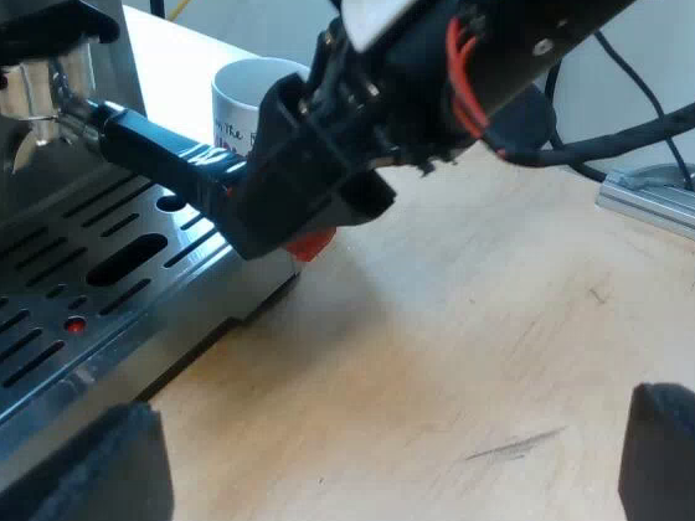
Input: Please compare the point at <549, 287> and the point at <551, 391> and say which is nearer to the camera.
Output: The point at <551, 391>
Input: Any idea how far the point at <606, 249> is from the point at <592, 434>? No need to be exact.
Output: Roughly 19 cm
Input: Work out how far the point at <205, 67> is from the camera's viewpoint. No need to be exact.
Output: Roughly 76 cm
Input: Is the point at <606, 249> nearer to the camera than the point at <592, 434>, or the other way round?
Output: The point at <592, 434>
Input: The point at <175, 335> — depth? No need to be exact.
Output: Roughly 42 cm
Input: For the log: distance between the point at <175, 335> and the point at <205, 67>? No need to be exact.
Output: Roughly 42 cm
Input: what is distance of the point at <520, 217> to the camera
No need to be exact.
Output: Roughly 61 cm
